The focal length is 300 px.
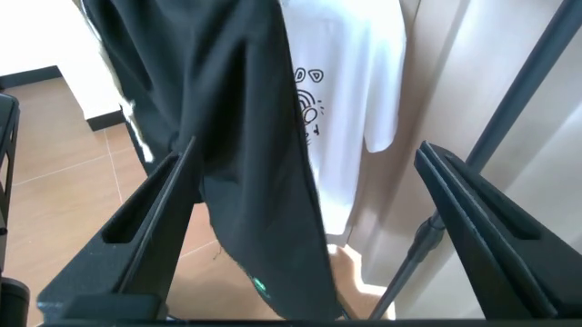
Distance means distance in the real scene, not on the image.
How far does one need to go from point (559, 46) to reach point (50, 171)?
1.939m

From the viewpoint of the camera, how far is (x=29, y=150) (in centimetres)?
157.9

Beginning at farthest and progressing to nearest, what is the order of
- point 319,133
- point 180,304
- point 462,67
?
point 180,304 > point 319,133 > point 462,67

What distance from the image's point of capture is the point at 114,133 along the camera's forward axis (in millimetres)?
1720

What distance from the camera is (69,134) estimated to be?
168.8 centimetres

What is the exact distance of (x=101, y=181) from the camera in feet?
4.826

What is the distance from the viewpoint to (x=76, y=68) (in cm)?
155.1

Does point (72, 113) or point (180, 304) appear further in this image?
point (72, 113)

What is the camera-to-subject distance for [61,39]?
144.9 cm

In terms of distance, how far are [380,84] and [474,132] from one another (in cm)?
20.9

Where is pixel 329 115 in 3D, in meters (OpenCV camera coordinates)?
(0.100, -0.121, 0.736)

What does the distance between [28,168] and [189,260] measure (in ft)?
3.460

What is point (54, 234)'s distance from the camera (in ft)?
4.088

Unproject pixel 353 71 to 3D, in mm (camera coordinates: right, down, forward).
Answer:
(137, -200, 628)

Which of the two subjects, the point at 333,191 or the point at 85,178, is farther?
the point at 85,178

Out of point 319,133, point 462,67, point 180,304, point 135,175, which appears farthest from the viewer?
point 135,175

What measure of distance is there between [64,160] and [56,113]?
46.9 centimetres

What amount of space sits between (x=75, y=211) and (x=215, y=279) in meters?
0.759

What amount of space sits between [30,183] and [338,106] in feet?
5.279

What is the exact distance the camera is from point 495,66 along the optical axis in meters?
0.501

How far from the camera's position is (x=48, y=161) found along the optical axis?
1.539 m

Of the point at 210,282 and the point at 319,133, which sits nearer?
the point at 319,133

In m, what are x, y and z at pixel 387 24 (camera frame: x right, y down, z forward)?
(0.184, -0.261, 0.542)
